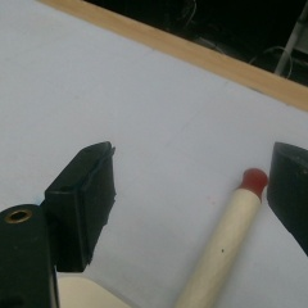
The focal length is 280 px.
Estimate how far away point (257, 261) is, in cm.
20.2
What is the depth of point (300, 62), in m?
1.612
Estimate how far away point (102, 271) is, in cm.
18.5
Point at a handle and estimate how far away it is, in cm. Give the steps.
Pixel: (222, 241)
Edges: (211, 235), (239, 249)
Span in the image = sqrt((239 - 211)^2 + (249 - 235)^2) = 31 px
Real span: about 2.1 cm
Depth = focal length * real span / span in the image = 280 * 2.1 / 31 = 19.0 cm
